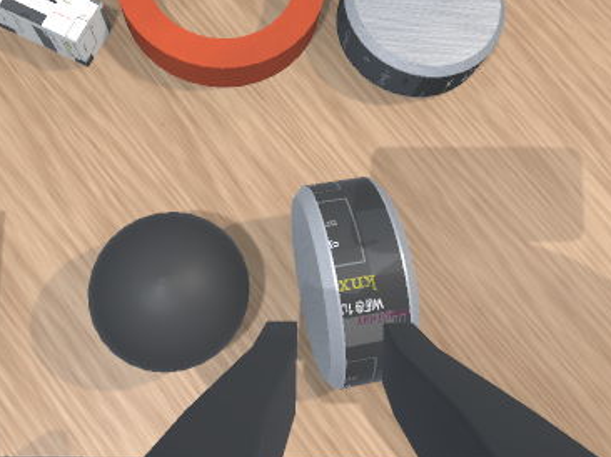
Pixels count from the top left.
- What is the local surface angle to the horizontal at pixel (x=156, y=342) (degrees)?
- Approx. 42 deg.
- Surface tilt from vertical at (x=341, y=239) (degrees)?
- Approx. 74 deg.
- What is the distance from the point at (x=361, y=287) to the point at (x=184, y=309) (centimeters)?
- Approx. 6.7 centimeters.
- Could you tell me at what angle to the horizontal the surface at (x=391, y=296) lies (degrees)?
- Approx. 15 deg.
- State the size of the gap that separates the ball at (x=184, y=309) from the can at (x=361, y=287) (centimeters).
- Approx. 2.4 centimeters.
